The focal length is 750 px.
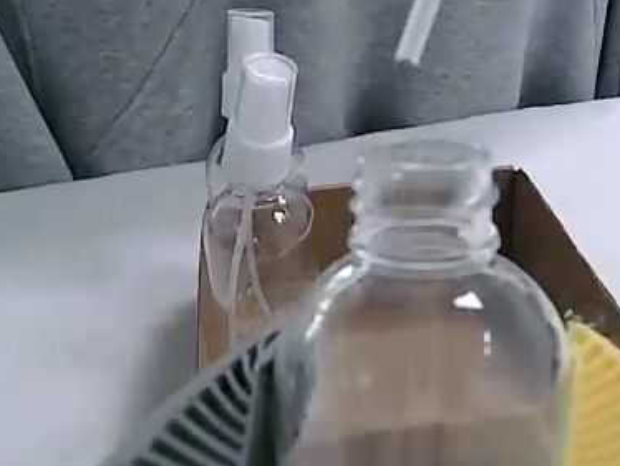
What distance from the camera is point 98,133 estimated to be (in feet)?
1.600

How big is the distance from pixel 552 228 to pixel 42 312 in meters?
0.258

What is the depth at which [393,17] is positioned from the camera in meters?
0.484

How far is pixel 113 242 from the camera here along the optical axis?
44.9 cm

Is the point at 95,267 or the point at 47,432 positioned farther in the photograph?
the point at 95,267

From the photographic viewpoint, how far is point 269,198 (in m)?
0.282

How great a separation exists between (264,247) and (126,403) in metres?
0.107

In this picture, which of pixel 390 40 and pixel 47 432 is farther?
pixel 390 40

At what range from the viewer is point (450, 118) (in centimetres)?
54.1

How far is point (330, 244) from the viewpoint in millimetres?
370

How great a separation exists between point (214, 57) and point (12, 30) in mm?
113

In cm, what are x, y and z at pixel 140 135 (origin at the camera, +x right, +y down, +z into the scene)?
(-10.8, -6.3, 49.2)

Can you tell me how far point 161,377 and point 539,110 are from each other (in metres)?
0.355

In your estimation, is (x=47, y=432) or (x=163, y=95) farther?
(x=163, y=95)

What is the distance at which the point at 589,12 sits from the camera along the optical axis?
1.758ft

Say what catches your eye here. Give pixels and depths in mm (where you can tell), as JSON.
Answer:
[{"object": "clear bottle", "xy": [425, 405]}, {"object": "white table", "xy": [29, 332], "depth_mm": 390}]

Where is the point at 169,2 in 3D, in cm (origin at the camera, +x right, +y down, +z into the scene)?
(-8.2, -13.6, 44.5)

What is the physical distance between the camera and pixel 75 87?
1.534ft
